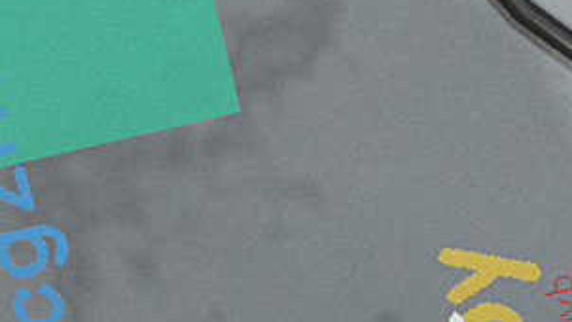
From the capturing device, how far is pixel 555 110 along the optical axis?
14.3 cm

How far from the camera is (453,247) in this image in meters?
0.15

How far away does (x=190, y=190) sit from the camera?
0.497 feet

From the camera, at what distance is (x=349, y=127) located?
0.483 ft

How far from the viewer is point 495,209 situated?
146 mm

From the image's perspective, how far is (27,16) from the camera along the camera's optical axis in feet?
0.50

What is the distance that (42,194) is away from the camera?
0.15 m

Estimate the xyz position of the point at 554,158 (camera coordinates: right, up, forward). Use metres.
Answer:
(0.041, 0.000, 0.144)

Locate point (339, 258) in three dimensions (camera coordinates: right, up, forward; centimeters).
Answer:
(0.9, -1.6, 15.0)

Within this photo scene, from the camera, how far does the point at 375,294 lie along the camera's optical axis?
150 millimetres

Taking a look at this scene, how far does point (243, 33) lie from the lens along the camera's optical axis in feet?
0.48
